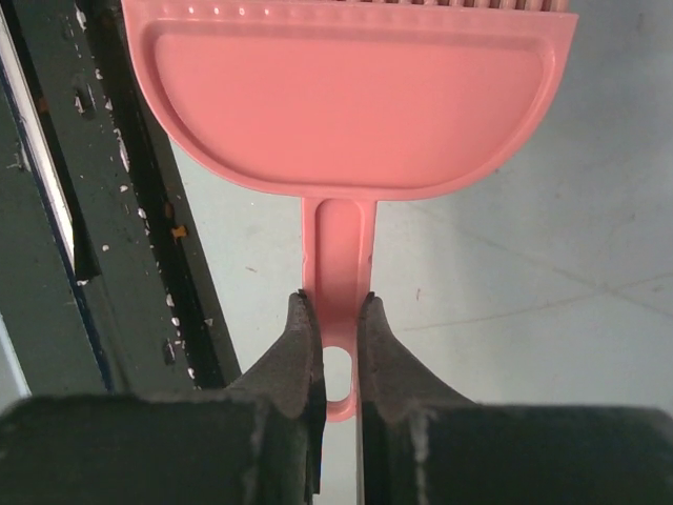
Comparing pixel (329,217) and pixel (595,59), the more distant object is pixel (595,59).
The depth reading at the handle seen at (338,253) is 139 millimeters.
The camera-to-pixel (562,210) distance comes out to 223 millimeters.
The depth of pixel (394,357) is 95 millimeters.
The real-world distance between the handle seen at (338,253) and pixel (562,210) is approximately 142 millimeters.
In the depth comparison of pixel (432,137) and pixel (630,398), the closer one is pixel (432,137).
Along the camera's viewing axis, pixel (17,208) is 278 millimeters out.
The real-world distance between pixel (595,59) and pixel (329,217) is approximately 165 millimeters.
